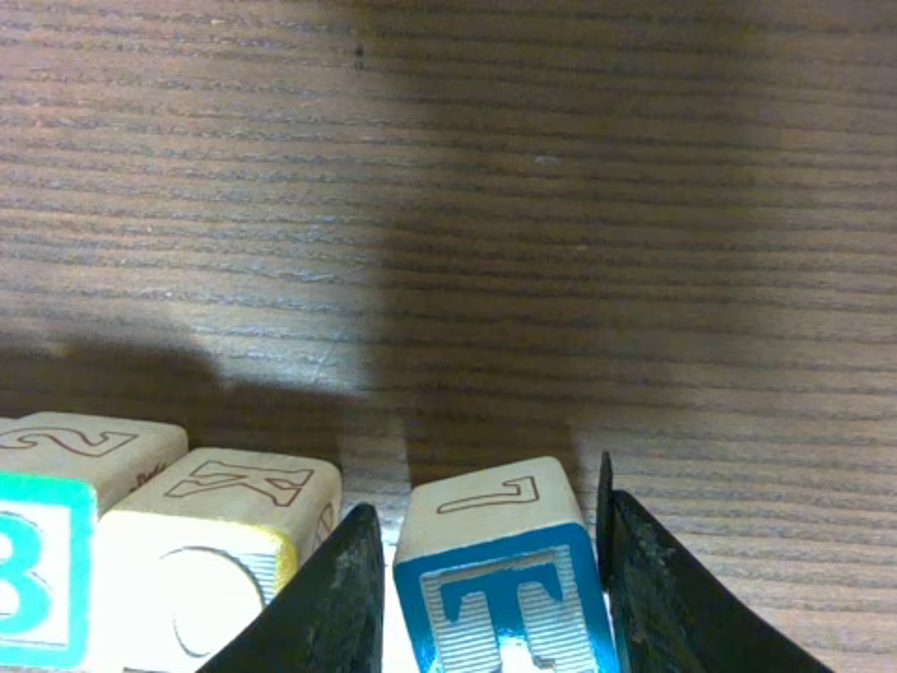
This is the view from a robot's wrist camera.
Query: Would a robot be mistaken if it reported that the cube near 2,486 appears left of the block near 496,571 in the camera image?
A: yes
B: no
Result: B
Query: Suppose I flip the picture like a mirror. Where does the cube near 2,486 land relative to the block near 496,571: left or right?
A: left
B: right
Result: B
